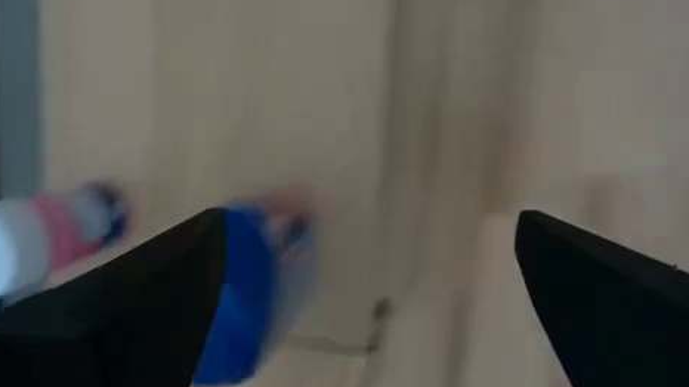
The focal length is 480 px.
Query: Distance of the blue-lidded bottle at (x=246, y=303) from the gripper fingertips? Roughly is fine.
Result: ~7 cm
